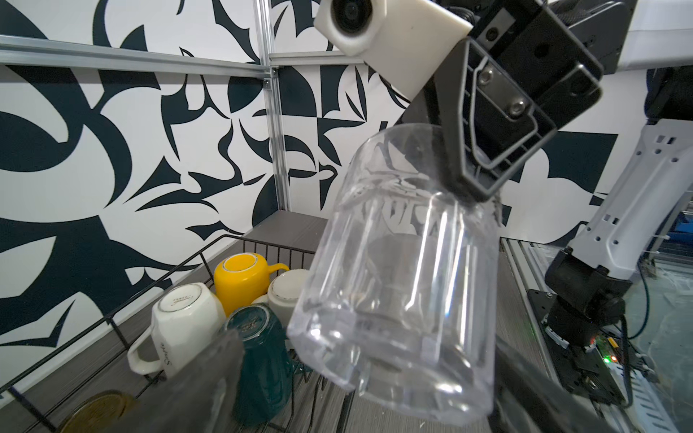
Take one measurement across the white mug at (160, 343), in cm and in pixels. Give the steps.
True span ≈ 14.4 cm
Edge pixels: (132, 370), (213, 294)
Apparent span = √((213 − 132)² + (370 − 294)²) = 111 px
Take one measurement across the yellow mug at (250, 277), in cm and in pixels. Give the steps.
True span ≈ 7.5 cm
Edge pixels: (238, 254), (259, 295)
Apparent span = √((259 − 238)² + (295 − 254)²) = 46 px
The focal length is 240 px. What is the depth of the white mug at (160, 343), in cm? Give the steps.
Depth = focal length × true span ÷ apparent span = 240 × 14.4 ÷ 111 = 31.1 cm
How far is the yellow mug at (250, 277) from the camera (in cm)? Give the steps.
Depth = focal length × true span ÷ apparent span = 240 × 7.5 ÷ 46 = 39.1 cm
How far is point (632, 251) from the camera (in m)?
0.315
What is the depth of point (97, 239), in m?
0.424
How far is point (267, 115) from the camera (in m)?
0.785
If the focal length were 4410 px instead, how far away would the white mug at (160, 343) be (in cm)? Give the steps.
Depth = focal length × true span ÷ apparent span = 4410 × 14.4 ÷ 111 = 572.1 cm
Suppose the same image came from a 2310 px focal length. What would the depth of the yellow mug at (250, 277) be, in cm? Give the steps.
Depth = focal length × true span ÷ apparent span = 2310 × 7.5 ÷ 46 = 376.6 cm
